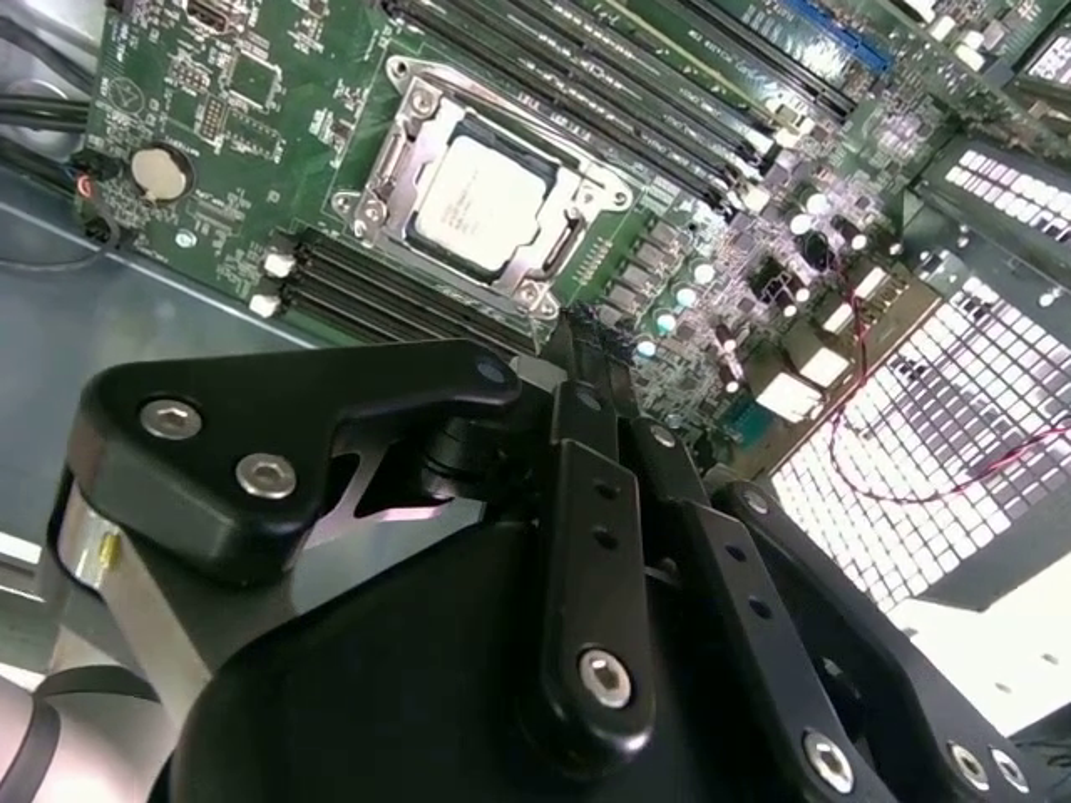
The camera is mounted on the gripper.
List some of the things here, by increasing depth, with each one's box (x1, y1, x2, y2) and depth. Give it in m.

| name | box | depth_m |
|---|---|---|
| red wire | [828, 293, 1071, 505] | 0.193 |
| silver computer processor | [333, 57, 634, 320] | 0.250 |
| green motherboard | [87, 0, 1068, 440] | 0.254 |

